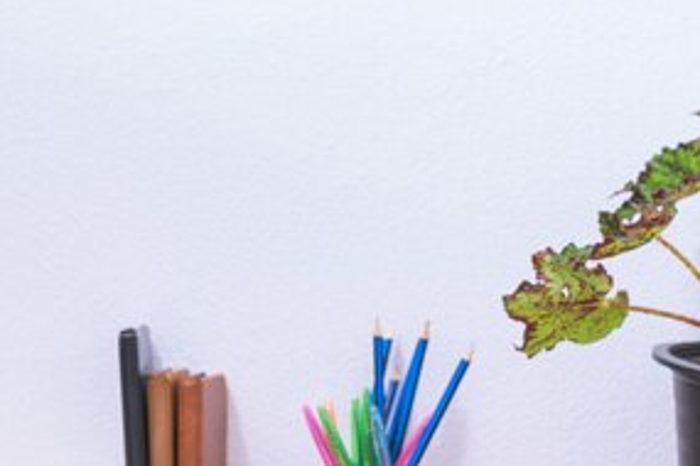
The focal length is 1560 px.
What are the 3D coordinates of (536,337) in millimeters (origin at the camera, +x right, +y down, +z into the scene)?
(136, 76, 1140)

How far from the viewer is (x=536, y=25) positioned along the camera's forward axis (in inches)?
52.4

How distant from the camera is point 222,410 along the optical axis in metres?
1.31

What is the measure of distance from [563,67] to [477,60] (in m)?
0.07

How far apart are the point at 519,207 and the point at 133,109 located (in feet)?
1.11

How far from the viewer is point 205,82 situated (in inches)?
52.5

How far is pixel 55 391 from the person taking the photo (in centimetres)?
133

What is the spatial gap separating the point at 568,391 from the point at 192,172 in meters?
0.37

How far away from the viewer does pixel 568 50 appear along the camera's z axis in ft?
4.37

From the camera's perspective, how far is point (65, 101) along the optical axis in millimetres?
1334

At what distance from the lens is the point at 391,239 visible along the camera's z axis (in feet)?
4.36

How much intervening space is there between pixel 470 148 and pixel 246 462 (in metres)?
0.33

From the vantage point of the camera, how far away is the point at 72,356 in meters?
1.33

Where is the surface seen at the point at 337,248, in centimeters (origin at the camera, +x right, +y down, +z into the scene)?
(-1, 1, 133)

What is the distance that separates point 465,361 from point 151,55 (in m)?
0.37

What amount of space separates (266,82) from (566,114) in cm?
26

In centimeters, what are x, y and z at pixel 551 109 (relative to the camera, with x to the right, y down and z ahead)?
(17, -11, 133)

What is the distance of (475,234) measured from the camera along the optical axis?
133cm
